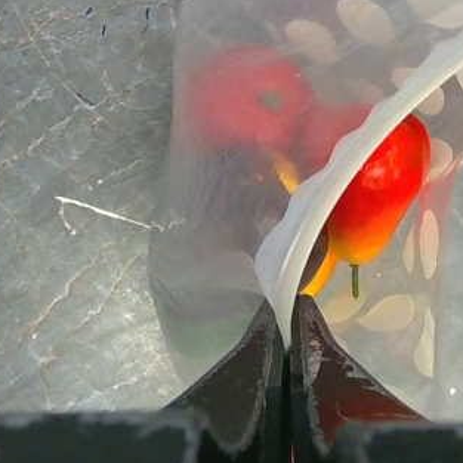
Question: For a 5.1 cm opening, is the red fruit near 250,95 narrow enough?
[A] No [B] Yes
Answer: A

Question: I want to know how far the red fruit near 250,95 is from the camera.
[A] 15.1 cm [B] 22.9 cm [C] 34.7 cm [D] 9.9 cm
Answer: C

